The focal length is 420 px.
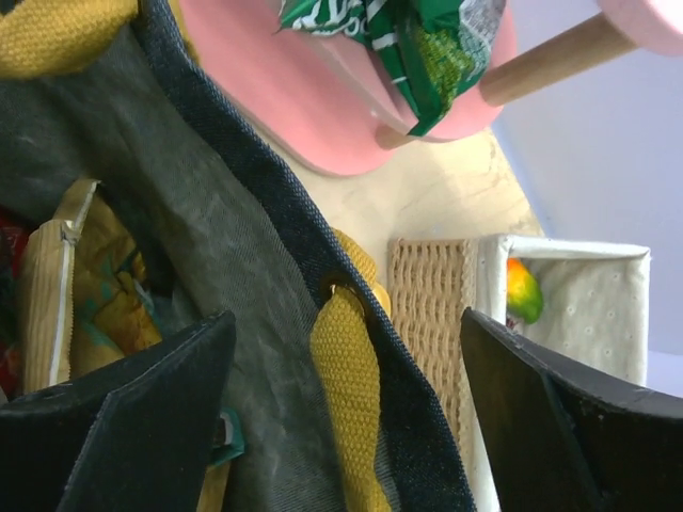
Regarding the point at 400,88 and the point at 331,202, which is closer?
the point at 400,88

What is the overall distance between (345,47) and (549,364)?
0.27 metres

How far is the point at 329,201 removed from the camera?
1.628ft

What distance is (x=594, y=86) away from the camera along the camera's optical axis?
1.645ft

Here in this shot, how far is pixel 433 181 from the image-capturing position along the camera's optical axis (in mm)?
570

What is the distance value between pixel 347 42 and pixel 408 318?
31.0 centimetres

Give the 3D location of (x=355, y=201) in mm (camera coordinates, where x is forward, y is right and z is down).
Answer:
(513, 7, -75)

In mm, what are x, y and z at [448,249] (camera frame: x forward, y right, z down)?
(445, 105, -14)

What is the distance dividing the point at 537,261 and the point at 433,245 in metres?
0.23

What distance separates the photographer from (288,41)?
44.4cm

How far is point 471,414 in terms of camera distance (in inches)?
3.32

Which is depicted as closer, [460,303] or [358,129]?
[460,303]

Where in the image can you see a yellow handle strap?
(347, 395)

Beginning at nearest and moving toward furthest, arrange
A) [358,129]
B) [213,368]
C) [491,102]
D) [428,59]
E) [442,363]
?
1. [213,368]
2. [442,363]
3. [428,59]
4. [491,102]
5. [358,129]

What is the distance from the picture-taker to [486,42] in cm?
24.2

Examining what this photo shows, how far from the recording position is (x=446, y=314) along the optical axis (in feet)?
1.45

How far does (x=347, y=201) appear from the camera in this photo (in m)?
0.51

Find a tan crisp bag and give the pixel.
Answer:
(75, 288)

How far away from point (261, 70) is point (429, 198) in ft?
0.87
